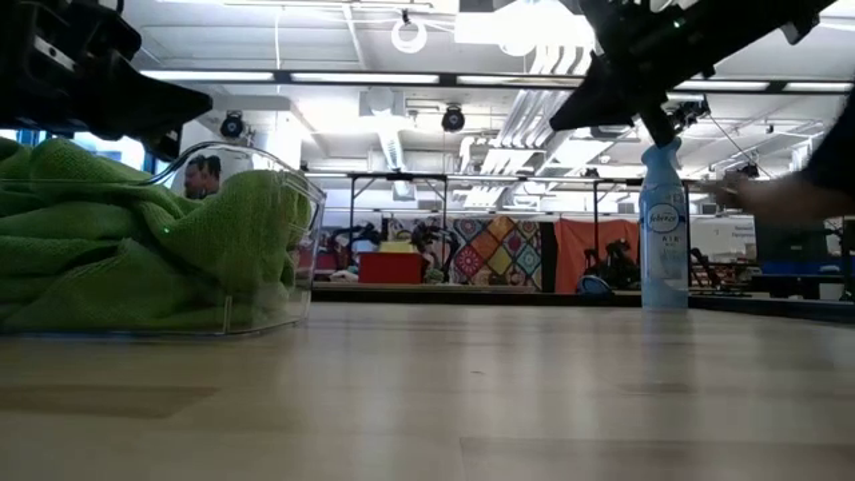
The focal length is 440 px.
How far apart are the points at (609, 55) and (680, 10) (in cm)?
9.0
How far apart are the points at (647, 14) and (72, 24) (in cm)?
50.7
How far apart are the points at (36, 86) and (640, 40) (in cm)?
47.9
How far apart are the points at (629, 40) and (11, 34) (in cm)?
45.1
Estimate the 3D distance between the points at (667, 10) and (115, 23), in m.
0.498
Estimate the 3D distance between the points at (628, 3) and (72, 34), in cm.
48.9
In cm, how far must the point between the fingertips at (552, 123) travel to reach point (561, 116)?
1.6
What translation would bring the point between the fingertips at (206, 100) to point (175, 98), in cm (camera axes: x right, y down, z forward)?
-2.1, 0.1, -1.0
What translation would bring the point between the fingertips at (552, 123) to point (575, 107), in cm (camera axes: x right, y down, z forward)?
1.5, -0.9, -2.7
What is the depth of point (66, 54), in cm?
35.5
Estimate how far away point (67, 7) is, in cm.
36.5
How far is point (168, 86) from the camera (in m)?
0.369
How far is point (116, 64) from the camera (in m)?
0.356
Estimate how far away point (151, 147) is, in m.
0.431
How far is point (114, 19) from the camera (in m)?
0.383
